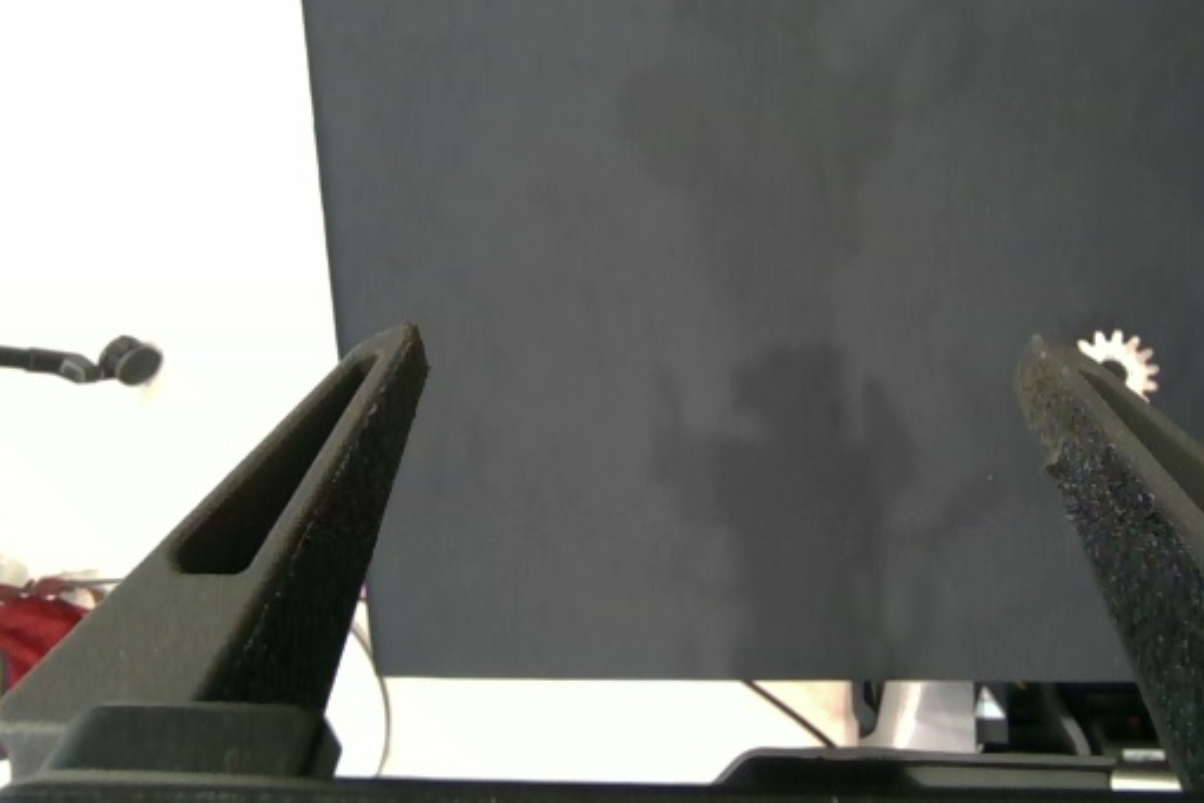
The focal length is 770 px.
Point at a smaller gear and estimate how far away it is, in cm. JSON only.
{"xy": [1143, 369], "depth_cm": 35.3}
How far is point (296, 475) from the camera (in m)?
0.092
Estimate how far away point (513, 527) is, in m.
0.439
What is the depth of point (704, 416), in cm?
41.5
